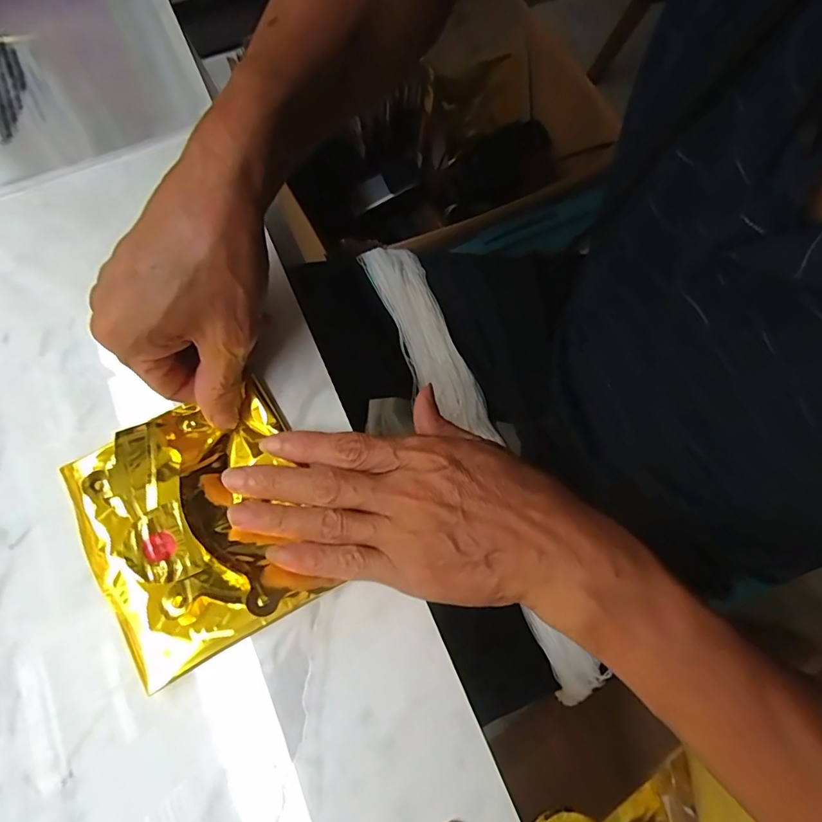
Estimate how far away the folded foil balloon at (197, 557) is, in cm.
25.8
